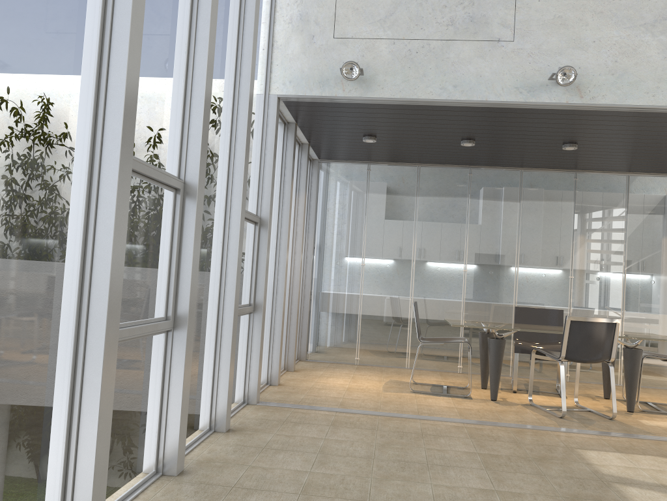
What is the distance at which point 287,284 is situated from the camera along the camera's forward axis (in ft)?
22.0

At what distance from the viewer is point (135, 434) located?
9.38 ft

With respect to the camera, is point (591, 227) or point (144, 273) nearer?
point (144, 273)

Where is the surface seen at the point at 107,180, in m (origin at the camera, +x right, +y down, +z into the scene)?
(-0.90, -0.28, 2.30)

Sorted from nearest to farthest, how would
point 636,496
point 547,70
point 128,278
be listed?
point 128,278 < point 636,496 < point 547,70

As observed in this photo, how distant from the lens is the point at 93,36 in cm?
227

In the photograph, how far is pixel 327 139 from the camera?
6.59m

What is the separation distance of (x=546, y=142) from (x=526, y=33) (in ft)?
5.08

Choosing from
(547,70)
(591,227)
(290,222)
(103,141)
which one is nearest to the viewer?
(103,141)

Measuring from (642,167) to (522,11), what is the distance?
3170 millimetres

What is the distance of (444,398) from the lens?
5733 millimetres

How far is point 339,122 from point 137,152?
339 centimetres

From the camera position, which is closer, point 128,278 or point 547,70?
point 128,278

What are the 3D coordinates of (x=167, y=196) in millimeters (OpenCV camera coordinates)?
(-888, -287, 3081)

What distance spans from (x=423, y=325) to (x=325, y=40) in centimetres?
398

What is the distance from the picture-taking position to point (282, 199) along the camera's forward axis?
595 centimetres

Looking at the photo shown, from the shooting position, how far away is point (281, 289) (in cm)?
591

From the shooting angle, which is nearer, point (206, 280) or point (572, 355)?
point (206, 280)

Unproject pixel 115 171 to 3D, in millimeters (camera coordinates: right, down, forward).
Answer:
(-868, -315, 2302)

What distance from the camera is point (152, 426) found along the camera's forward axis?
10.1ft

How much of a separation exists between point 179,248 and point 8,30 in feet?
5.17

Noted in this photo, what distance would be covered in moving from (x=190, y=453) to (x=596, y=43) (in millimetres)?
4454

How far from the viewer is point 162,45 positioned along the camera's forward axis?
115 inches
